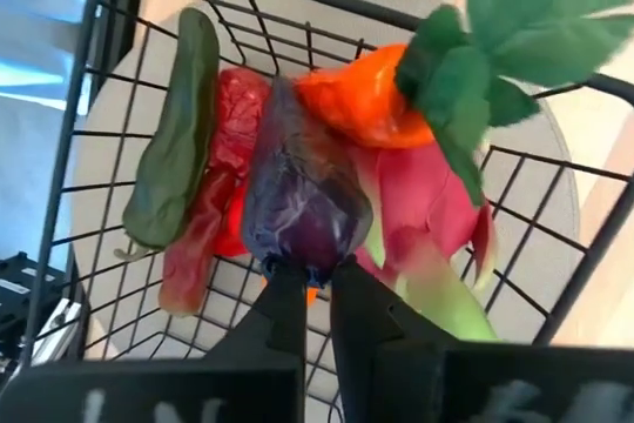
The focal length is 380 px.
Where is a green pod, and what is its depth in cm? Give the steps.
Position in the image: (175, 153)
Edge pixels: (147, 249), (211, 24)
Size in pixels = √((211 - 147)² + (249 - 24)²) = 234 px
Real size ≈ 12.3 cm
Depth = focal length · real size / size in pixels = 380 · 12.3 / 234 = 20.0 cm
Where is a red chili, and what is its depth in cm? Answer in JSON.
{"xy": [189, 253], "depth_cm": 23.6}
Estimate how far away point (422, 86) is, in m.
0.11
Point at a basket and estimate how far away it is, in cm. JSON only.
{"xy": [142, 335], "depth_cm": 32.1}
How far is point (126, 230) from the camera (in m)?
0.21
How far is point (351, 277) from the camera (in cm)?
8.6
